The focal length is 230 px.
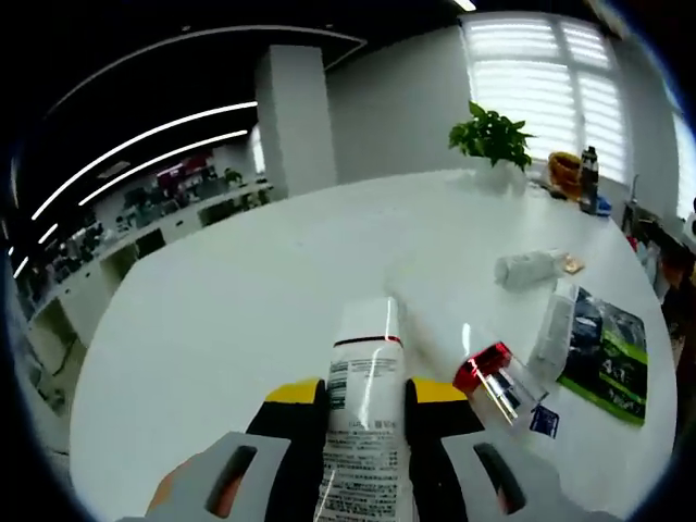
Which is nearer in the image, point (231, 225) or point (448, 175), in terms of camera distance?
point (231, 225)

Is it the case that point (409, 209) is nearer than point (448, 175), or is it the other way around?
point (409, 209)

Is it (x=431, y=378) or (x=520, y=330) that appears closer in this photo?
(x=431, y=378)

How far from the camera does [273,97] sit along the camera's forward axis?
6.172 feet

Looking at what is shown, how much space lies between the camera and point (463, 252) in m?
0.304

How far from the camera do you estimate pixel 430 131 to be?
2.201 metres

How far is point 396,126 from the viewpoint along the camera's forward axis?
8.214ft

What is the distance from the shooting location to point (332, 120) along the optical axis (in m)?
3.294

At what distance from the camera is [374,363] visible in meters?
0.103

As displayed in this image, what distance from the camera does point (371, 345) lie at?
0.111 metres

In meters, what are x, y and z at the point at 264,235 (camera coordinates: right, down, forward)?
(-0.210, -0.089, 0.478)

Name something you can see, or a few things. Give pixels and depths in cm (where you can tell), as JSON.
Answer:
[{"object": "clear bottle", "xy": [530, 268]}, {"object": "white tube", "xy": [364, 413], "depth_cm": 8.5}, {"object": "white table", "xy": [239, 305], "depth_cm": 24.9}]

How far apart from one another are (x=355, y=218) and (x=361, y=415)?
0.459 m

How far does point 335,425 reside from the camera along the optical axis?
85mm

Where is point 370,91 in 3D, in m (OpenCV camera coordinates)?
(0.152, -2.577, 2.486)

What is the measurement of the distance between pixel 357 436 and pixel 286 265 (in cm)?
28.0

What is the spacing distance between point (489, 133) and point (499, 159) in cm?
11.6

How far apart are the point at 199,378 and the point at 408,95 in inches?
122.89
